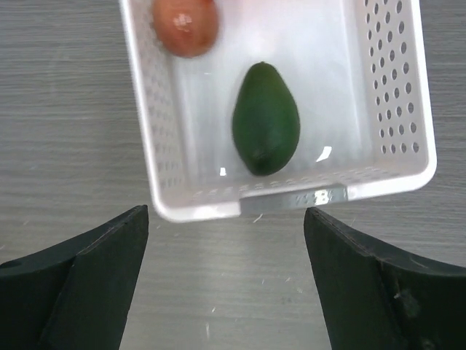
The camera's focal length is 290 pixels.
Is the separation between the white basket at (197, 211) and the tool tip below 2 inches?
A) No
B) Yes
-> A
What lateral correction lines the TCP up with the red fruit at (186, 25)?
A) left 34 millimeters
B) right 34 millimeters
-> A
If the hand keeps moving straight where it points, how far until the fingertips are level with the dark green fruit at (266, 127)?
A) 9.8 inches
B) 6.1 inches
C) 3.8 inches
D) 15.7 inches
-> C
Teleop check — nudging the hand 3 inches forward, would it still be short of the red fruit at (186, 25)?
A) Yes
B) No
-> A
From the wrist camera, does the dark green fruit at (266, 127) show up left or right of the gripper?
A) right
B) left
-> A
